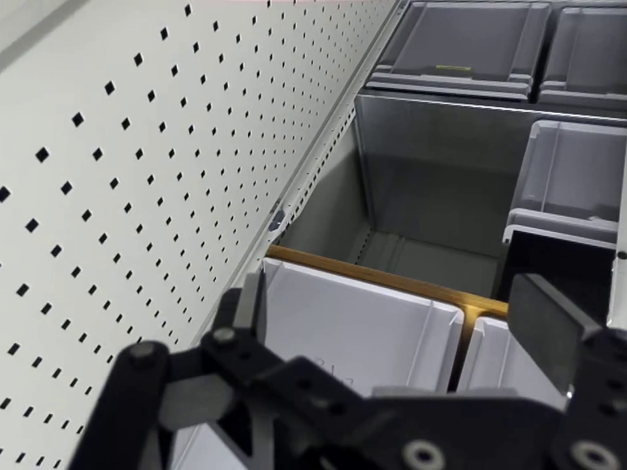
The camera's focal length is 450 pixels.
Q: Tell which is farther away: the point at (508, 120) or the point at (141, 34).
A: My answer is the point at (508, 120).
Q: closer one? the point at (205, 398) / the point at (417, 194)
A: It's the point at (205, 398).
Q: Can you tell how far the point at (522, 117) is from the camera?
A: About 1.040 meters from the camera.
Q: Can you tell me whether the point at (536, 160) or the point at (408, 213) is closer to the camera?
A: The point at (536, 160) is in front.
